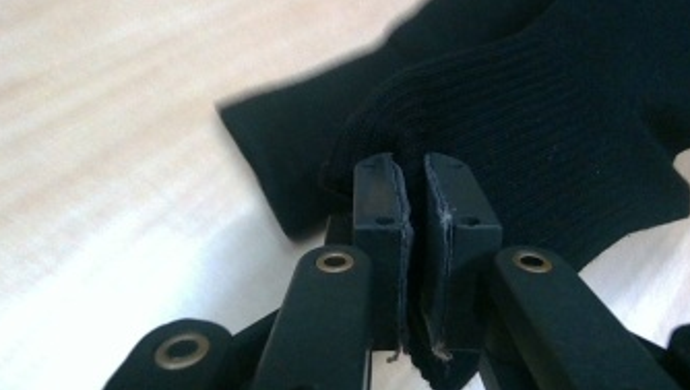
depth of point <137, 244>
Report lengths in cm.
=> 18.1 centimeters
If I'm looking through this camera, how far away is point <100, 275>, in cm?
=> 17.5 centimeters
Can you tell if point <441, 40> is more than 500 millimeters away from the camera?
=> no
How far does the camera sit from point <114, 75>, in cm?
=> 21.9 centimeters
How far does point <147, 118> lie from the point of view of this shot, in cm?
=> 20.8 centimeters
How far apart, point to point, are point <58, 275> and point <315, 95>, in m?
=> 0.127 meters
